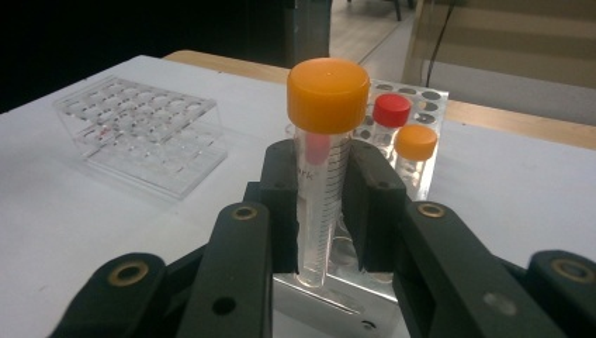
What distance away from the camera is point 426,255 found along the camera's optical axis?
6.1 cm

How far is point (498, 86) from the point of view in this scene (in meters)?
1.99

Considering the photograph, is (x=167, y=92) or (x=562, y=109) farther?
(x=562, y=109)

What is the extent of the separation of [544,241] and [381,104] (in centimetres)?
21.0

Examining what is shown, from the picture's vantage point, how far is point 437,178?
326 mm

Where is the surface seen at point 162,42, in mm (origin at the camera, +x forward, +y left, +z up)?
(1147, 511, 474)

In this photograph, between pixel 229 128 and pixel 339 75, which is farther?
pixel 229 128

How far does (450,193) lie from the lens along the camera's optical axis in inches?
12.11

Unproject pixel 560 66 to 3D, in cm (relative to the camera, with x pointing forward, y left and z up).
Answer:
(121.4, -105.0, 40.7)

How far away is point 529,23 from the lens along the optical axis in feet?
3.85

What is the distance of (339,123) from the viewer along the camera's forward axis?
70 mm

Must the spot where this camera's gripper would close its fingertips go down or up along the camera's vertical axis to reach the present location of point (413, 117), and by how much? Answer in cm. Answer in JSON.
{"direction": "up", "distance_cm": 5.3}

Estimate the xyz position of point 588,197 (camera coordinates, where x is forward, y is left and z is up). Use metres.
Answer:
(0.299, -0.286, -0.029)

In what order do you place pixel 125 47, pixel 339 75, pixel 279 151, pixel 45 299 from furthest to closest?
pixel 125 47
pixel 45 299
pixel 279 151
pixel 339 75

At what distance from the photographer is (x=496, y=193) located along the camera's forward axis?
30.6cm

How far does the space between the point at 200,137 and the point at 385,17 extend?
11.400 ft

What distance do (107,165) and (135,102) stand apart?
0.09m

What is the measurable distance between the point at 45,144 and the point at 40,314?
0.25 m

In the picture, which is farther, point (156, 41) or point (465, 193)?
point (156, 41)

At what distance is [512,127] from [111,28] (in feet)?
3.64

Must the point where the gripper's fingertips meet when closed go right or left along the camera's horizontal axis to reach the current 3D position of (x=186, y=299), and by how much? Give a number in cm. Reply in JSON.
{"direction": "left", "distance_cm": 3.3}

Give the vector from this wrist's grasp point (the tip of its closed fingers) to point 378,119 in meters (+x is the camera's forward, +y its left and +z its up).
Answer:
(0.070, -0.039, 0.036)

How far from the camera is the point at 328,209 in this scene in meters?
0.10

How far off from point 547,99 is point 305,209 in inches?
93.06

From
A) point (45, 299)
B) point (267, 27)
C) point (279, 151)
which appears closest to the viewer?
point (279, 151)

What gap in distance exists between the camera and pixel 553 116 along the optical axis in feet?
5.57

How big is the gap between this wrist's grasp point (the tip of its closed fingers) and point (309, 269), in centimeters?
3.6
